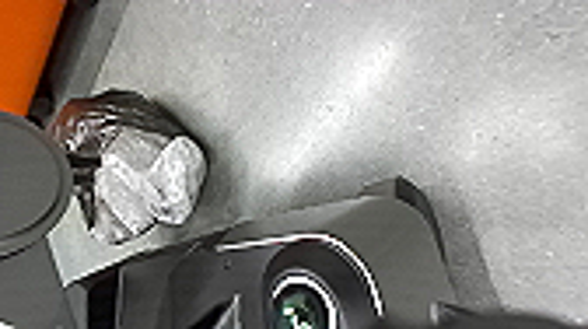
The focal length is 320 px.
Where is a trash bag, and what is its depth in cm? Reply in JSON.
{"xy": [134, 155], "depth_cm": 58.5}
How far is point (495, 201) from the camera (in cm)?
40.1
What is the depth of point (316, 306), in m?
0.211
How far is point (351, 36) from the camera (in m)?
0.509
